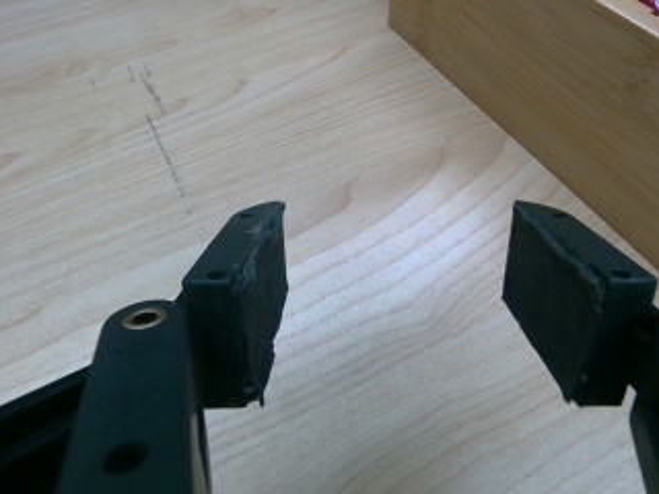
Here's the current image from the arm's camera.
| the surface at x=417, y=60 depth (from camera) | 254 mm |
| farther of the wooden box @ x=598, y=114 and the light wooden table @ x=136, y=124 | The light wooden table |
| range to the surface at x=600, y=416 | 141 mm |
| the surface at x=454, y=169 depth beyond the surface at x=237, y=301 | 129 mm |
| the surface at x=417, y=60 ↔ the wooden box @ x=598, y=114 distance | 118 mm |
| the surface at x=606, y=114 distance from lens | 162 mm |
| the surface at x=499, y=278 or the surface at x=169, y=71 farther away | The surface at x=169, y=71 |
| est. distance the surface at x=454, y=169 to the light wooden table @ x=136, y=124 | 160 mm |
